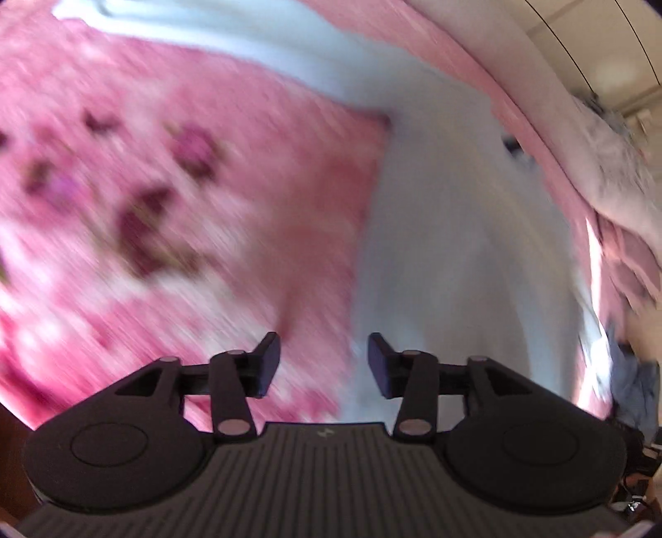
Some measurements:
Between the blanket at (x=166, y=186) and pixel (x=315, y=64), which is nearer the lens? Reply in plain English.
The blanket at (x=166, y=186), by the look of it.
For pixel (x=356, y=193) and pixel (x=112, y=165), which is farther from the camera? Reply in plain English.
pixel (x=356, y=193)
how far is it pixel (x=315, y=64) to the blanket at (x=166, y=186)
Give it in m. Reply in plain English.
It's about 0.186 meters.
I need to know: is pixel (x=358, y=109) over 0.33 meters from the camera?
No.
